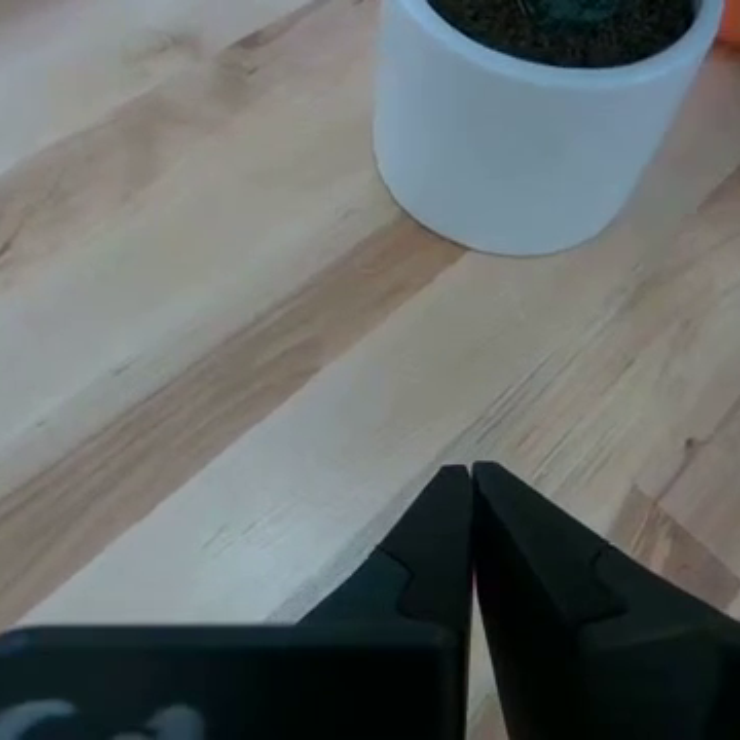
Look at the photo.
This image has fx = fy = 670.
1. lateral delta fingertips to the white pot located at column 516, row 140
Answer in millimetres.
Right 20mm
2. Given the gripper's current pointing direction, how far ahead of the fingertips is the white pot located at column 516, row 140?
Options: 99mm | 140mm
99mm
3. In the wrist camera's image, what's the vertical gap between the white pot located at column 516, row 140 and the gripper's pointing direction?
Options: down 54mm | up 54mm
up 54mm
